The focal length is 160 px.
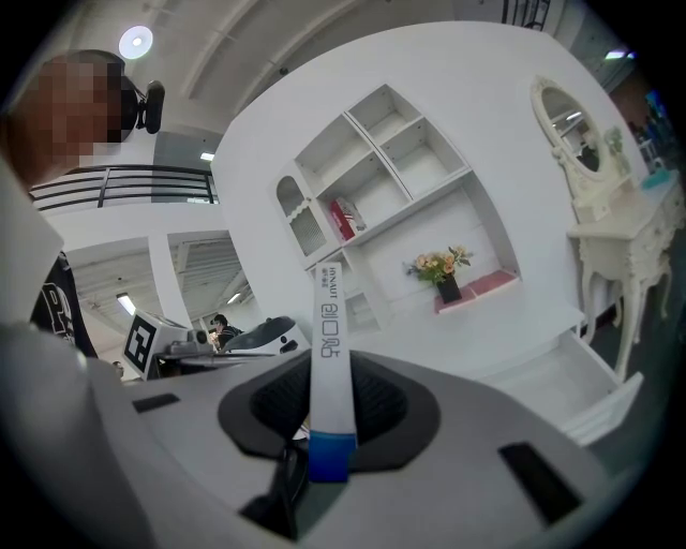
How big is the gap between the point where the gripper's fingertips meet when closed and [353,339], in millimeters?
906

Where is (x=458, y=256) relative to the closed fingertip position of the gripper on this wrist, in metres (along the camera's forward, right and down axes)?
(0.434, 0.483, -0.121)

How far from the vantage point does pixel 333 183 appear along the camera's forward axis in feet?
2.58

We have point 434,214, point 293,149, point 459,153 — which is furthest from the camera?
point 293,149

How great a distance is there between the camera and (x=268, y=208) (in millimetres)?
1369

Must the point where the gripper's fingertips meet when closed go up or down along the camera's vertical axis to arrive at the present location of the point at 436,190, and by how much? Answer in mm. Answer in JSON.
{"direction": "up", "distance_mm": 404}

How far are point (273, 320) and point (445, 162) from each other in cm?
142.3

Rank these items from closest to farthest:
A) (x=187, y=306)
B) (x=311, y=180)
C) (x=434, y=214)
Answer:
(x=434, y=214)
(x=311, y=180)
(x=187, y=306)

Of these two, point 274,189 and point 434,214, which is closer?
point 434,214

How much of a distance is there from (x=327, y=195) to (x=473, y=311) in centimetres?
92.0

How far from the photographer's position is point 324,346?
0.10 m

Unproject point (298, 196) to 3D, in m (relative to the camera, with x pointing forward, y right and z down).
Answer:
(1.043, -0.261, -0.537)

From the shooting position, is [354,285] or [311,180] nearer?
[311,180]

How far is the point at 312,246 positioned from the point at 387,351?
694mm

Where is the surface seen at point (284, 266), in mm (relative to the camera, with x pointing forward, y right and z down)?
(1405, -461, -68)

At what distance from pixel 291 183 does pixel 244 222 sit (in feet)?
3.13

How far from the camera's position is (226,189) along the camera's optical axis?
169.3 cm

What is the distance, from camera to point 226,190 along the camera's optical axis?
5.571 feet

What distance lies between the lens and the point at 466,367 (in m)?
0.33

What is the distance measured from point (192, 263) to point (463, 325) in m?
3.38

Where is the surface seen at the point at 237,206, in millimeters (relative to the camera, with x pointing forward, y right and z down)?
(1623, -1141, -784)

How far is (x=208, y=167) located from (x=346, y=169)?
4.80 metres

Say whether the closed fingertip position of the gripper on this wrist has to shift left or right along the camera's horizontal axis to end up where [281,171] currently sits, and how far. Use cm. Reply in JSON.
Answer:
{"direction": "left", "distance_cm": 34.2}

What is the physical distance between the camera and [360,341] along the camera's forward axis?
2.810 ft

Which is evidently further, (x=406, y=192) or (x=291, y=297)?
(x=291, y=297)

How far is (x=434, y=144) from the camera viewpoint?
0.61m

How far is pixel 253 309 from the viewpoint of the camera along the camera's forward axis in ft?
16.26
